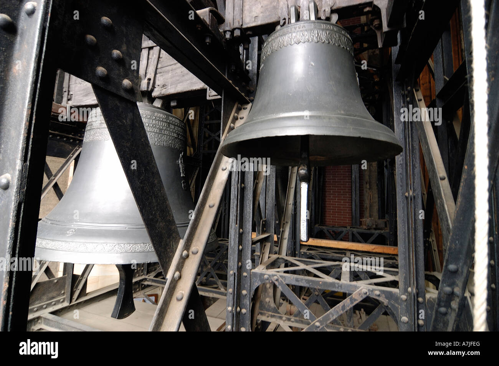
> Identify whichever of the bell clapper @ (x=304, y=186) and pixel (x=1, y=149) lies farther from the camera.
bell clapper @ (x=304, y=186)
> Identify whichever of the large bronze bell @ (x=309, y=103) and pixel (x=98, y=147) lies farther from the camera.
pixel (x=98, y=147)
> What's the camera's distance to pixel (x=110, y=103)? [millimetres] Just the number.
1551
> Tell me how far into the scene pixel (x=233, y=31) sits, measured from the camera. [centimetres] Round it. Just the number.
255
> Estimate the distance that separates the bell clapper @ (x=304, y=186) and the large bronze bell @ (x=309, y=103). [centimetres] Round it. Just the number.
52
